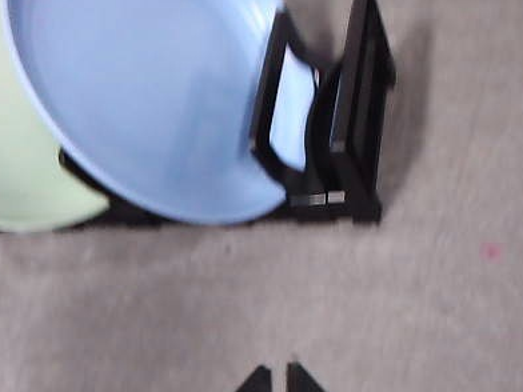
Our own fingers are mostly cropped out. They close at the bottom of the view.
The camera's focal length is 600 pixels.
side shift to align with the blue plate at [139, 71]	8 centimetres to the left
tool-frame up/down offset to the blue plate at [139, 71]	4 centimetres up
